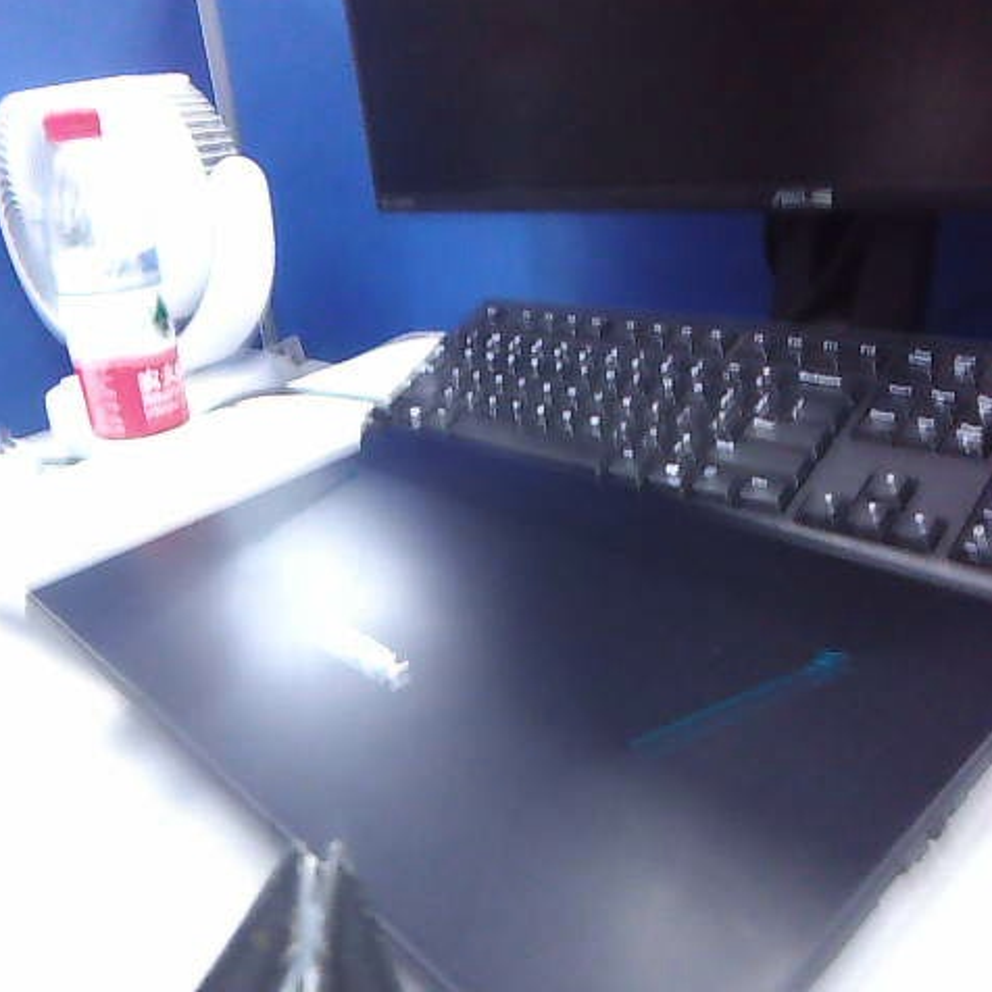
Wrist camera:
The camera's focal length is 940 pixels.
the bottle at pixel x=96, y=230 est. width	6 centimetres
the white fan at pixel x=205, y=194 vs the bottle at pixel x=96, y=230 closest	the bottle
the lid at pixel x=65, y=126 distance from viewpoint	54 centimetres
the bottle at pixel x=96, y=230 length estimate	19 centimetres
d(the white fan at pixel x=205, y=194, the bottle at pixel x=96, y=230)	22 centimetres
